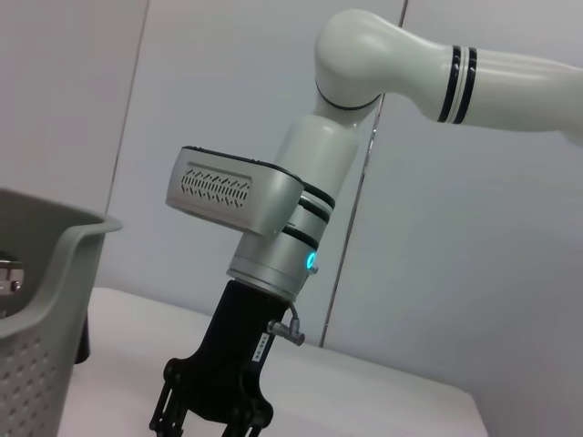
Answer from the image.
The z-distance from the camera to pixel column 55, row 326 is 267 millimeters.
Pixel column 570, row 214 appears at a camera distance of 788 millimeters.
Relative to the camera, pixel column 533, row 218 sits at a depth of 798 millimeters.
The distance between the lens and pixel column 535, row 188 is 795 millimeters.
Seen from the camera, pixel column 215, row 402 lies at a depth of 410 millimeters.
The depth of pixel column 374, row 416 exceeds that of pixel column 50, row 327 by 368 millimeters.
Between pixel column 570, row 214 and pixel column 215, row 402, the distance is 607 millimeters.
